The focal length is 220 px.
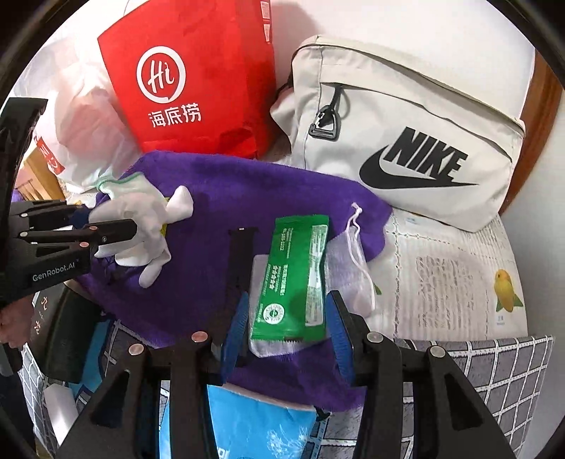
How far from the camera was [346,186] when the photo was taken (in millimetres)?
215

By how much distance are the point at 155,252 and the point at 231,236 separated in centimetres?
8.1

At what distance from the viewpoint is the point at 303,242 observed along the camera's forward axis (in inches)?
7.72

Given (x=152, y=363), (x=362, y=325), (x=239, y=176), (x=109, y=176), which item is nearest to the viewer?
(x=152, y=363)

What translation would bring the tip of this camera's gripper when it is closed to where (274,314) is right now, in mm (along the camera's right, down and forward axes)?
(-10, 20, 29)

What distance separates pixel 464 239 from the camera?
0.21 meters

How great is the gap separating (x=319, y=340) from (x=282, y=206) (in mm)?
147

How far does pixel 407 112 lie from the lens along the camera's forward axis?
0.16m

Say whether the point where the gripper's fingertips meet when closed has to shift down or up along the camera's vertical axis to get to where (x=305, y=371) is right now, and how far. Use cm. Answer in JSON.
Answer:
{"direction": "down", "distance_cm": 5.4}

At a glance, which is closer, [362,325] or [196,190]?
[362,325]

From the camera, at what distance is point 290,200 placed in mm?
235

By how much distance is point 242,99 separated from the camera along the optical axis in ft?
0.68

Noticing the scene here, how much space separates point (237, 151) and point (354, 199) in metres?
0.17

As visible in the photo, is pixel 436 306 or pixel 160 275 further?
pixel 160 275

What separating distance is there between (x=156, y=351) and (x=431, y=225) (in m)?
0.29

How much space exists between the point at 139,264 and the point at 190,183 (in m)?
0.13

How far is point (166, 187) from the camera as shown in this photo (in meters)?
0.27

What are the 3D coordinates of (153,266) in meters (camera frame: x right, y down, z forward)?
(-0.133, 0.026, 0.186)

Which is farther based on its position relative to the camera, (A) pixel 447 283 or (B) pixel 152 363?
(A) pixel 447 283

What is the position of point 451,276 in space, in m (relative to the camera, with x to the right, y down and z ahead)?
(0.180, 0.040, 0.185)

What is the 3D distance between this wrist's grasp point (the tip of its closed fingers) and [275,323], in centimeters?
3.6

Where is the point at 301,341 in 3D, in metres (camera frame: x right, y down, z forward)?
(0.010, 0.071, 0.140)

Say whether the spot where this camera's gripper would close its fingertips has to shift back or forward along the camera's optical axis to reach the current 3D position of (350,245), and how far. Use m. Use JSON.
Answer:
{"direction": "forward", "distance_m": 0.031}

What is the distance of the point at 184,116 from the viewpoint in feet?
0.75

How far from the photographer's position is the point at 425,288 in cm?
18.2

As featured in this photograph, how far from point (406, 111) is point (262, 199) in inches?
7.24

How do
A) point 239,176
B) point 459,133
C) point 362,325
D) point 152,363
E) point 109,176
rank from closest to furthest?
point 152,363, point 362,325, point 459,133, point 239,176, point 109,176
